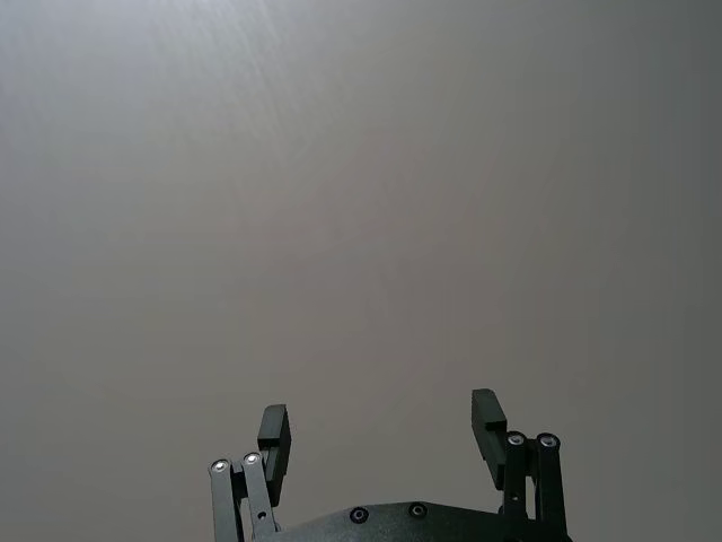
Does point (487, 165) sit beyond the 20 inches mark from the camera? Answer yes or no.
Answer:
no
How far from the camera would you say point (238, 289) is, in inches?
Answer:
12.0 inches
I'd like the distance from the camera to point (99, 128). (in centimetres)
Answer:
28.3 centimetres
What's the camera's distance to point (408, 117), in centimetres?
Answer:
31.7 centimetres
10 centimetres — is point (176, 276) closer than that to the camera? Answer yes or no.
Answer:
no
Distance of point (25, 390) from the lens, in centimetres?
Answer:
28.0 centimetres
